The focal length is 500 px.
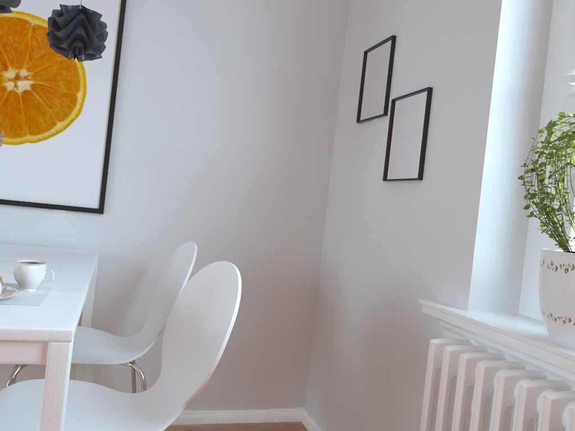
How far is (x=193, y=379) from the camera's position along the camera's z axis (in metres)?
1.30

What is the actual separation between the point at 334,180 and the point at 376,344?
2.79ft

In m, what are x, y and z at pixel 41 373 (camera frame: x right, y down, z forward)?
(-0.99, 0.70, 2.13)

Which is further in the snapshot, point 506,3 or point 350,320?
point 350,320

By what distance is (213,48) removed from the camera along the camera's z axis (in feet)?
7.52

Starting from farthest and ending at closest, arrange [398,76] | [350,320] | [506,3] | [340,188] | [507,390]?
[340,188], [350,320], [398,76], [506,3], [507,390]

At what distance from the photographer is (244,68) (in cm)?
234

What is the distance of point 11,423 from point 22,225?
1.08 m

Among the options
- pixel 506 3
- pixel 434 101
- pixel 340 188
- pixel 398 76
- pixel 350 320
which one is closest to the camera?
pixel 506 3

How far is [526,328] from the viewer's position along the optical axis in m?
1.27

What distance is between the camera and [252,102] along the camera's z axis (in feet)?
7.73

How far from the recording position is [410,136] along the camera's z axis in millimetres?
1804

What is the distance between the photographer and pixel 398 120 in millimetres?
1892

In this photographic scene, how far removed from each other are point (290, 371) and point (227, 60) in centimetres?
153

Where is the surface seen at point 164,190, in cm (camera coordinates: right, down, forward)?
(-49, -9, 225)

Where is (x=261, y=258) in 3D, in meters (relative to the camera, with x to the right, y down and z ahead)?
(-0.05, 0.24, 2.40)

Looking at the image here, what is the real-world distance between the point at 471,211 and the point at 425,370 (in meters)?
0.54

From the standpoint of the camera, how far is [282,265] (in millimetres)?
2430

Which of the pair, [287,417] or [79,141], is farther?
[287,417]

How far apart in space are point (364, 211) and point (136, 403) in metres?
1.17

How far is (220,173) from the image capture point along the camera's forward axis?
2321 millimetres

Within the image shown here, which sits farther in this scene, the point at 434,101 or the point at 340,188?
the point at 340,188

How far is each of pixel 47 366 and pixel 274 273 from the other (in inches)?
61.1
